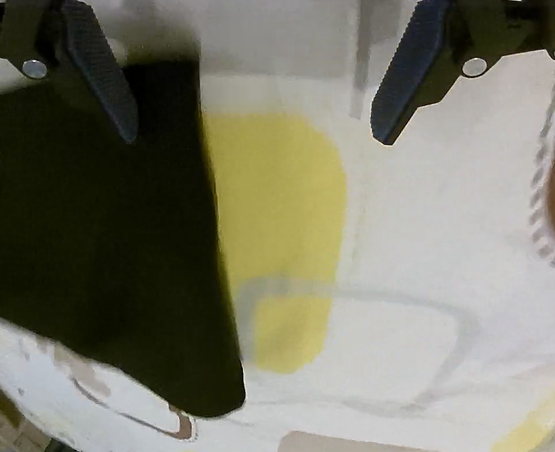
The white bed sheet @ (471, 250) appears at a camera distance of 16.5 centimetres.
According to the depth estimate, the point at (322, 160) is 16.2 centimetres from the camera.
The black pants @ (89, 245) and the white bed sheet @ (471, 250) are 20.9 centimetres apart.
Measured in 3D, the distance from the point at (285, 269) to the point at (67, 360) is 43.5 centimetres.
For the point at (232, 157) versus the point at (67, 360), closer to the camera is the point at (232, 157).
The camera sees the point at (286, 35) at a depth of 13.3 centimetres.
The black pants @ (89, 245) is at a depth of 18.3 centimetres.
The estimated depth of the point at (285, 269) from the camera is 20.7 centimetres.
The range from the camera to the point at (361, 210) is 17.1 centimetres.
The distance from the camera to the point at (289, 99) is 15.0 centimetres.
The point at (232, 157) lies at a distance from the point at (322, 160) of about 4.4 centimetres.
